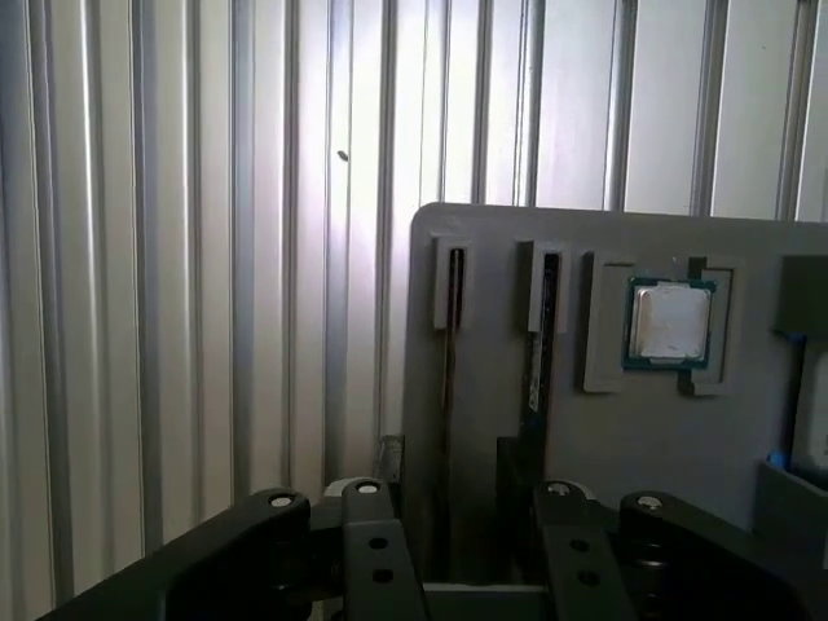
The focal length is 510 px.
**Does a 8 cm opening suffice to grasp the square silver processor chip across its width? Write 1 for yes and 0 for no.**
1

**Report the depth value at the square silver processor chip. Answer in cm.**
20.6 cm.

